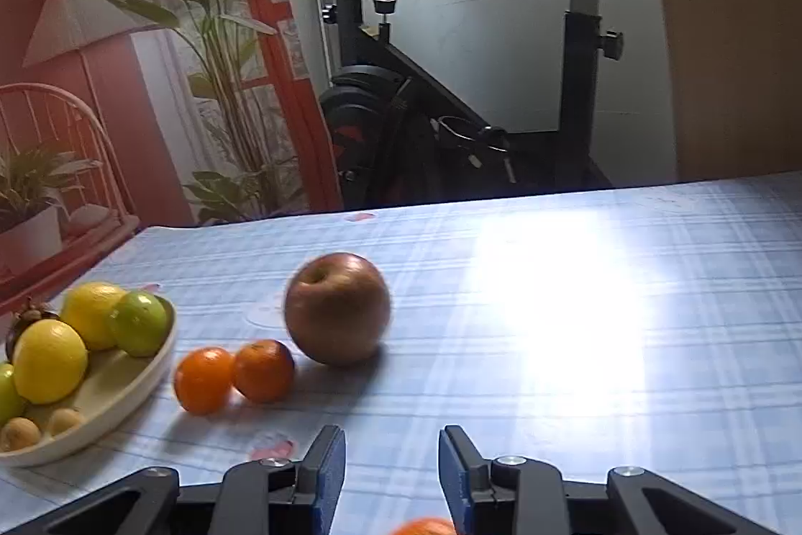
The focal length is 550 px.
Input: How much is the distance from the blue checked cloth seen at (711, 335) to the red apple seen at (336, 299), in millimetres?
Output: I'd say 210 mm.
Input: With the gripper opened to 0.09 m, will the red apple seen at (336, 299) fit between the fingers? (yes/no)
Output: Yes
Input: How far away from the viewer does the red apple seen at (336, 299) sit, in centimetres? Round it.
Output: Roughly 29 cm from the viewpoint.
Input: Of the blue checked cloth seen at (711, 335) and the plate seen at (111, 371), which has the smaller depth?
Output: I'd say the blue checked cloth.
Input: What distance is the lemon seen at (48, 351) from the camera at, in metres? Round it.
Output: 0.33 m or so.
